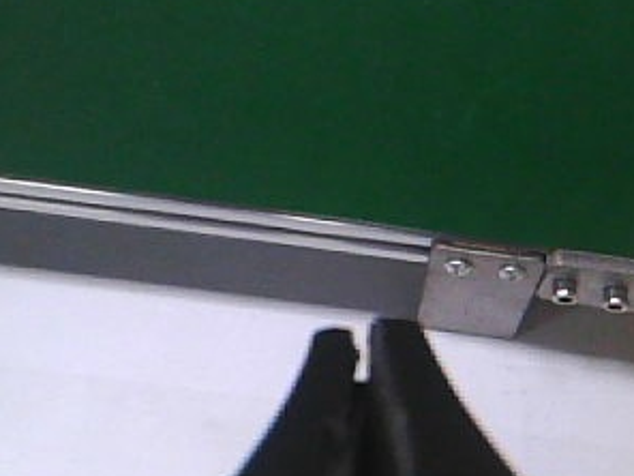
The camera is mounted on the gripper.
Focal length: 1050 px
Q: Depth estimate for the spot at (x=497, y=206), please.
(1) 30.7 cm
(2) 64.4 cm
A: 1
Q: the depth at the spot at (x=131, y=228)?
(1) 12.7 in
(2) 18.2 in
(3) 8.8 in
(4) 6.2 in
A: 1
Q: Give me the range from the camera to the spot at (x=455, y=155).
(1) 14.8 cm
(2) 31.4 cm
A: 2
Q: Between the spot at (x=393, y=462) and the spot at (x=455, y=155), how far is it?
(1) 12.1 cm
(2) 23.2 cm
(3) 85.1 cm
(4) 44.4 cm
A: 2
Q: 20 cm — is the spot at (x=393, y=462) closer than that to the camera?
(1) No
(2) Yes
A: 2
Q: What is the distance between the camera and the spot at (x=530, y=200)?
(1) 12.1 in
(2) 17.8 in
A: 1
